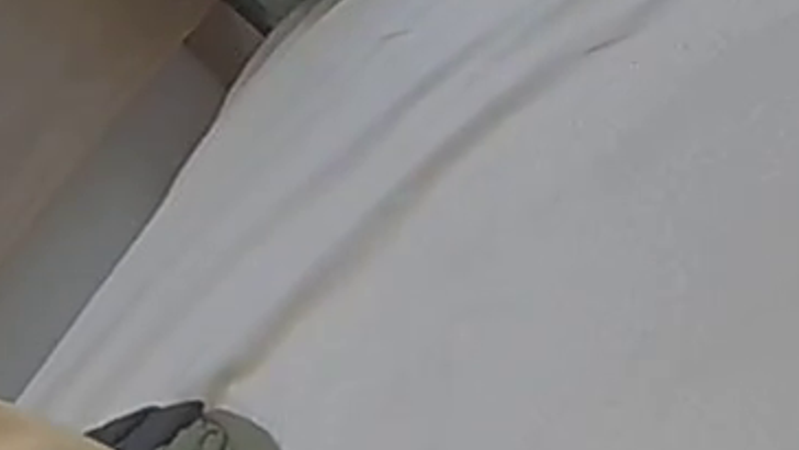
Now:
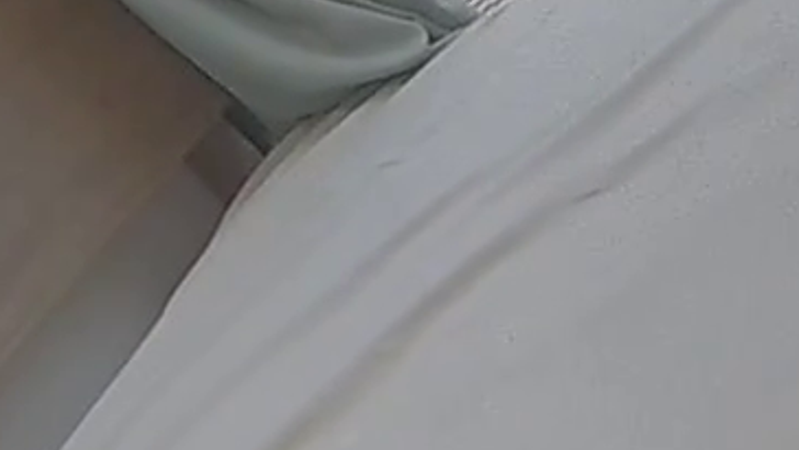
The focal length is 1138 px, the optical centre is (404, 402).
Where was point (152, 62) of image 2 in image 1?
out of view
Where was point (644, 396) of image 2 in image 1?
[655, 231]
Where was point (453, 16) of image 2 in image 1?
out of view
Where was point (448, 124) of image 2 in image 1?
out of view
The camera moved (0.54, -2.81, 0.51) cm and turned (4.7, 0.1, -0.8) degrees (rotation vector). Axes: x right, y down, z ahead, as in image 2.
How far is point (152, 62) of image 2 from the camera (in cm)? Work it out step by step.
In image 1: out of view, so can't triangulate
Estimated depth ≈ 139.9 cm
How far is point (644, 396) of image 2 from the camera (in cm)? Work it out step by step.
In image 1: (655, 231)
Lens distortion: small
With the camera's turn undone = (655, 231) rotated by (-4.7, -0.1, 0.8) degrees = (652, 329)
Disparity in y = 329 - 396 = -67 px
Pixels from centre = 329 - 402 = -73 px
Depth = (focal length * move down - pixels from centre * move ahead) / disparity = (1138 * (-2.81) - (-73) * 0.51) / (-67) = (-3197.78 - (-37.23)) / (-67) = -3160.55 / (-67) = 47.2 cm
